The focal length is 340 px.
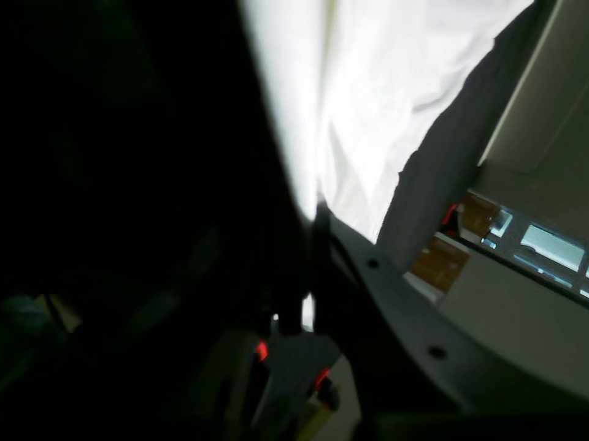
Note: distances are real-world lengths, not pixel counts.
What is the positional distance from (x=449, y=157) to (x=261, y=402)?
407 millimetres

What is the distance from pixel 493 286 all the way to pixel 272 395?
215.5 cm

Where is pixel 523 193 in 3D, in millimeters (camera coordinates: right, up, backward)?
(555, 65, -804)

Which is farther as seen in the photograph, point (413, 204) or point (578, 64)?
point (578, 64)

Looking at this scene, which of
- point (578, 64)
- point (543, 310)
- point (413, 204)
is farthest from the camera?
point (543, 310)

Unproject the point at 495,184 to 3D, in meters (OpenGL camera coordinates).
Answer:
(0.514, 0.092, -0.848)

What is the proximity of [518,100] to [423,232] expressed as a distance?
0.372 meters

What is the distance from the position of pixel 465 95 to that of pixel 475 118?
157 millimetres

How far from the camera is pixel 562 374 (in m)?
1.772

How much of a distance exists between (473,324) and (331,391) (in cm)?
175.9

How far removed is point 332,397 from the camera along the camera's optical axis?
1.746 ft

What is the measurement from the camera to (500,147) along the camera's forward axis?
31.12 inches

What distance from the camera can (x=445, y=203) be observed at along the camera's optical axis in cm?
67.5

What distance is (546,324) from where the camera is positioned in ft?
6.361

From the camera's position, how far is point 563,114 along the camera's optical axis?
665 mm

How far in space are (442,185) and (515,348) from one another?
6.026 ft

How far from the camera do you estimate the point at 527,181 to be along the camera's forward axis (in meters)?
0.783

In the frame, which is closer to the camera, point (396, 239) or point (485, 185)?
point (396, 239)

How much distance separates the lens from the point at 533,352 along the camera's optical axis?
6.088ft

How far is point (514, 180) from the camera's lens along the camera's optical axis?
804 millimetres

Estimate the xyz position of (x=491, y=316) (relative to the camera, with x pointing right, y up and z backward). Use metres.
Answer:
(1.174, -0.575, -1.972)

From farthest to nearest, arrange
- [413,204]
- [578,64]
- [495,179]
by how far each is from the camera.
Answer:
[495,179] > [578,64] > [413,204]

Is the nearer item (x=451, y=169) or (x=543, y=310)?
(x=451, y=169)
